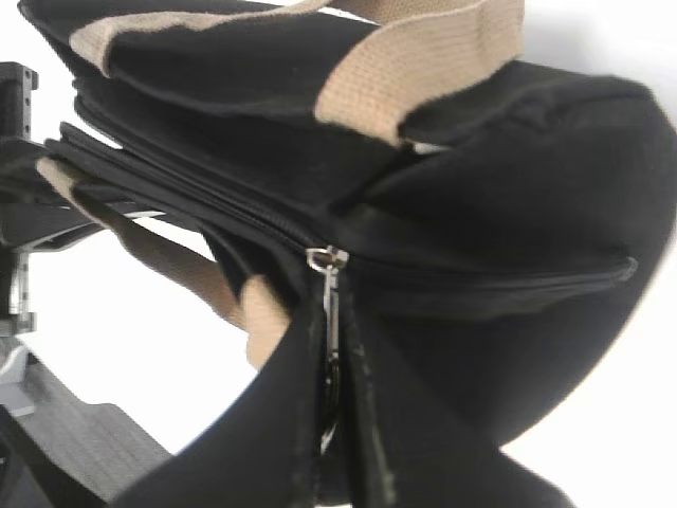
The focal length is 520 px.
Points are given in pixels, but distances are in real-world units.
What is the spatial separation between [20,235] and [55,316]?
338 millimetres

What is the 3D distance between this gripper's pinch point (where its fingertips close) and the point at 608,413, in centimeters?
20.0

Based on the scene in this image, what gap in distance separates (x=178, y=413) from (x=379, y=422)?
16.28 inches

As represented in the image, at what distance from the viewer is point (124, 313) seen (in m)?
0.476

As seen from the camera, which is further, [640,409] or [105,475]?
[105,475]

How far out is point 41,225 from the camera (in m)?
0.249

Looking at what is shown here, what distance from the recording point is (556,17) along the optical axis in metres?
0.259

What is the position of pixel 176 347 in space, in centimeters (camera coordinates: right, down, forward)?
(-13.8, 9.5, 43.8)

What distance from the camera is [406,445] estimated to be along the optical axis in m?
0.067

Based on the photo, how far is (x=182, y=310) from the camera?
0.431m

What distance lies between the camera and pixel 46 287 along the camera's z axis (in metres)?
0.554

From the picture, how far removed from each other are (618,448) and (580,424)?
19 millimetres

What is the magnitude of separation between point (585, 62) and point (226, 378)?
0.322m

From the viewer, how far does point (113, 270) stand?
0.482 m

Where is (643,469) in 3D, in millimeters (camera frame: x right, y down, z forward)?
(145, 112, 250)

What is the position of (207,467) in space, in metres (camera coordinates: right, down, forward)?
(-0.016, 0.027, 0.061)

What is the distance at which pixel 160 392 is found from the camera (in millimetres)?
452

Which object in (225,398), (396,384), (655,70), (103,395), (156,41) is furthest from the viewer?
(103,395)

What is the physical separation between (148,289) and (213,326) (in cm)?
8.3

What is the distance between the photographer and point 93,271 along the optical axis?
0.501m

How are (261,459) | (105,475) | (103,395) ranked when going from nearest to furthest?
1. (261,459)
2. (103,395)
3. (105,475)

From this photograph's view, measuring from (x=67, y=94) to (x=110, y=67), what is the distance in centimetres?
38.4

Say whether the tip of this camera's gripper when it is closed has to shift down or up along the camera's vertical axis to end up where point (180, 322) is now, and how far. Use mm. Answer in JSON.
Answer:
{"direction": "down", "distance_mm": 47}

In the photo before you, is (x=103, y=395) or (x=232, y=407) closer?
(x=232, y=407)

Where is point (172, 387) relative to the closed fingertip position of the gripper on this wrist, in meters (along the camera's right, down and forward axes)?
(-0.141, 0.104, 0.321)

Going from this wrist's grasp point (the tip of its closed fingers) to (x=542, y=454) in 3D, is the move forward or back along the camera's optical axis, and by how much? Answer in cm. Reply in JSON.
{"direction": "forward", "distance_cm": 15.6}

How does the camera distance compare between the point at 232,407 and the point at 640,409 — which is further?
the point at 640,409
